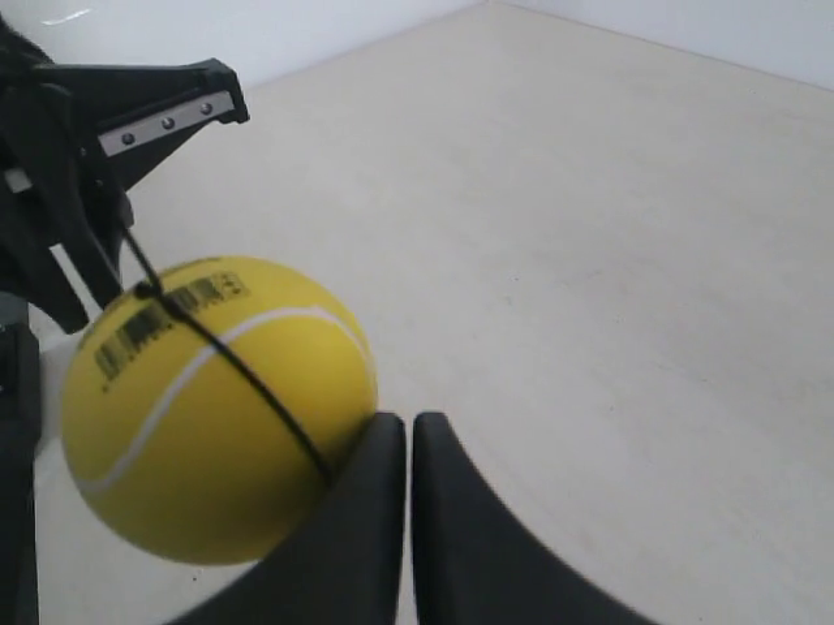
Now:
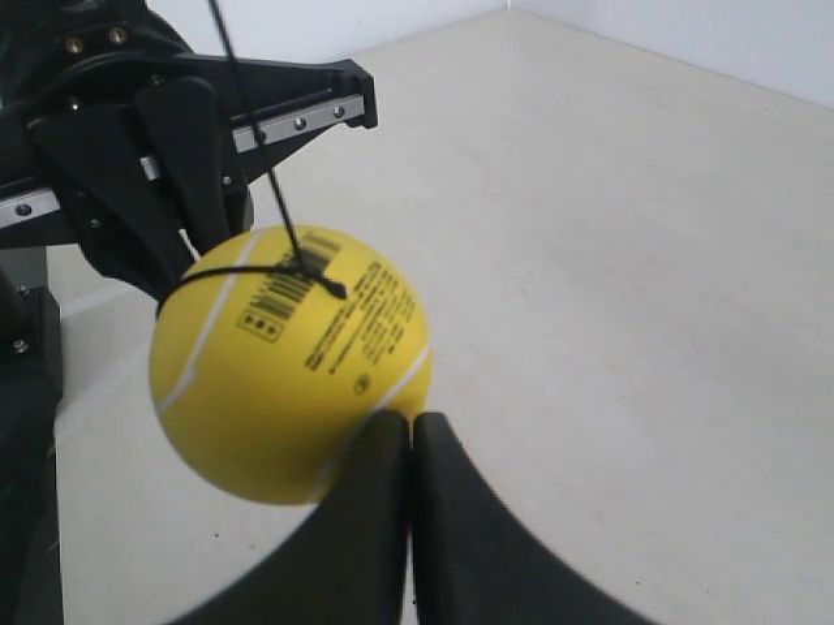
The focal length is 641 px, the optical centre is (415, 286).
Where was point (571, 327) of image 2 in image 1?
[554, 334]
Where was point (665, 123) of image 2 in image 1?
[649, 112]
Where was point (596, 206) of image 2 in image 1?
[579, 204]
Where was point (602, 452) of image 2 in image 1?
[587, 466]
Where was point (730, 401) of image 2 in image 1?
[719, 404]
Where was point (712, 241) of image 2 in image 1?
[698, 234]
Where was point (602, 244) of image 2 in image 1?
[586, 244]
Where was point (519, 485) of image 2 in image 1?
hidden
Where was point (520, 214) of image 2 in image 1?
[502, 217]
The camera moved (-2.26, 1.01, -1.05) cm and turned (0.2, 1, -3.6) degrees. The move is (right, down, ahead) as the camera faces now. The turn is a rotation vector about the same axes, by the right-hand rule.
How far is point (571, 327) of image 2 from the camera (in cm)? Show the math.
Match in image 1: (554, 334)
Lens distortion: small
Corrected for the turn = (554, 334) rotated by (-0.2, -1, 3.6) degrees = (539, 344)
Parallax in x = 539 − 571 = -32 px
Pixels from centre = 539 − 415 = 124 px
Depth = (focal length × move right − pixels from centre × move ahead) / parallax = (641 × (-2.26) − 124 × (-1.05)) / (-32) = (-1448.66 − (-130.2)) / (-32) = -1318.46 / (-32) = 41.2 cm
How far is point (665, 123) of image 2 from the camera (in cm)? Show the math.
Match in image 1: (649, 112)
Lens distortion: small
Corrected for the turn = (649, 112) rotated by (-0.2, -1, 3.6) degrees = (646, 130)
Parallax in x = 646 − 665 = -19 px
Pixels from centre = 646 − 415 = 231 px
Depth = (focal length × move right − pixels from centre × move ahead) / parallax = (641 × (-2.26) − 231 × (-1.05)) / (-19) = (-1448.66 − (-242.55)) / (-19) = -1206.11 / (-19) = 63.5 cm
